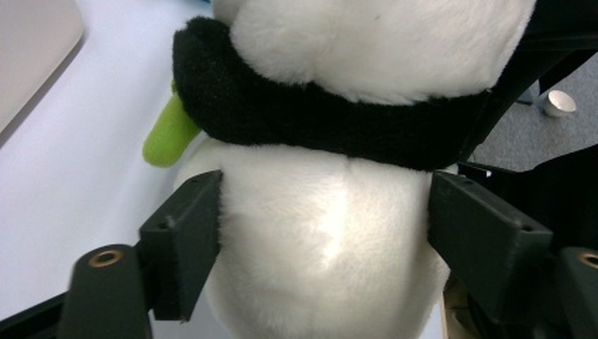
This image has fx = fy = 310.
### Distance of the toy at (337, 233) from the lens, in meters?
Approx. 0.106 m

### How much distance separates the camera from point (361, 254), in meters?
Approx. 0.107 m

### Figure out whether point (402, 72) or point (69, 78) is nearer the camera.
Point (402, 72)

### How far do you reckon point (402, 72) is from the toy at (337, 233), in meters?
Approx. 0.057 m

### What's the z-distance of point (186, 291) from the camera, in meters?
Approx. 0.073 m

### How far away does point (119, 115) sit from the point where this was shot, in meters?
Approx. 0.233 m

